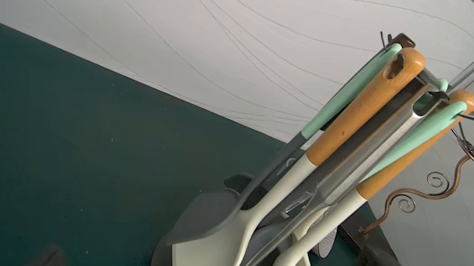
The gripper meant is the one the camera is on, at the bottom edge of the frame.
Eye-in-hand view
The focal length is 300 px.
(1) Side offset from my fingertips to the spatula at (388,179)? Give it in mm. Reply in plain English.
Solution: The left-right offset of the spatula at (388,179) with respect to the end effector is 162 mm right.
(2) How far in front of the end effector tip, along its axis, is the spatula at (388,179)? Give it in mm. Reply in plain English.
Solution: Only counting the approach direction, the spatula at (388,179) is forward of the fingertip plane by 153 mm.
